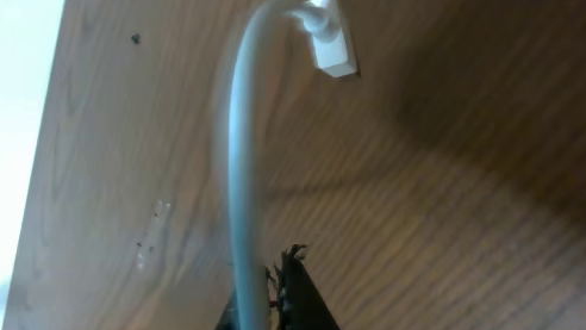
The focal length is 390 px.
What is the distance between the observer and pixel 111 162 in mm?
337

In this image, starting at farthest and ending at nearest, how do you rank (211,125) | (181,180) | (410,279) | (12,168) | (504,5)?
(12,168) → (181,180) → (211,125) → (410,279) → (504,5)

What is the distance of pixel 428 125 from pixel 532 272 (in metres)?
0.056

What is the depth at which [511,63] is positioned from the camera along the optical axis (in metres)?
0.122

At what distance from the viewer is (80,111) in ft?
1.268

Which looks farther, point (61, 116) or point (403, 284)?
point (61, 116)

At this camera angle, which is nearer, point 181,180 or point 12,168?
point 181,180

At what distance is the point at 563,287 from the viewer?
119mm

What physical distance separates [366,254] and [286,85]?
0.281ft

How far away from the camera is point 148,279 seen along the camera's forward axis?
301 millimetres

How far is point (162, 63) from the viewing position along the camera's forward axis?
26.5 cm

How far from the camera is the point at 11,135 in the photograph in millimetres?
497

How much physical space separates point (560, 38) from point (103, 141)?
34.7 cm

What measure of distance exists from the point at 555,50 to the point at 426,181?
55 millimetres

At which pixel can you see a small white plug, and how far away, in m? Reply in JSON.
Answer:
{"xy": [329, 43], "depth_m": 0.157}

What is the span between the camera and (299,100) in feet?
0.595

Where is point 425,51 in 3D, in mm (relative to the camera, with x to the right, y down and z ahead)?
(47, -40, 140)

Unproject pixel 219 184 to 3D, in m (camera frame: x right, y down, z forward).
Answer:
(-0.044, 0.011, 0.228)

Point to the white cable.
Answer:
(241,168)
